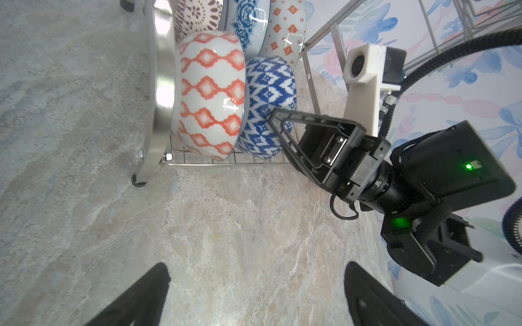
Query: Are my fingertips within 0.059 m of the blue-and-white bowl seen at <265, 84>? (Y/N)
Result: N
Query: Are my fingertips within 0.25 m of the red-orange lattice bowl seen at <208, 93>? (Y/N)
Result: Y
Query: Are my fingertips within 0.061 m of the dish rack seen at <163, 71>? (Y/N)
Result: N
